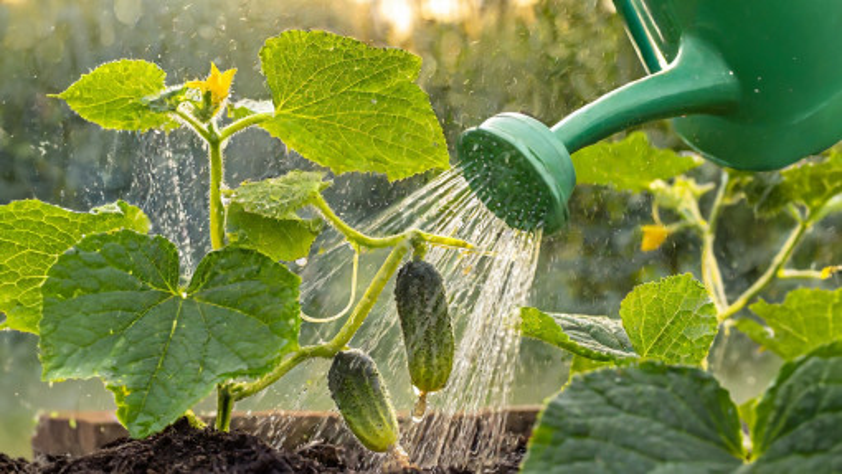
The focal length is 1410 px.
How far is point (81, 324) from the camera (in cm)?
91.0
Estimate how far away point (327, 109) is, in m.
1.033
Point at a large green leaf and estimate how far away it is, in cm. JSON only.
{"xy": [162, 321], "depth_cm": 92.4}
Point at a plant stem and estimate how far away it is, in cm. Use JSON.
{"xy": [342, 332], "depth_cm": 100.0}
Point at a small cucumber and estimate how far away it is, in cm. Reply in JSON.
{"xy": [425, 326], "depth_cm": 96.3}
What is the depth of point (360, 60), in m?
1.016
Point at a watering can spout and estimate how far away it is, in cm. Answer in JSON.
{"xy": [543, 154], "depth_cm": 89.1}
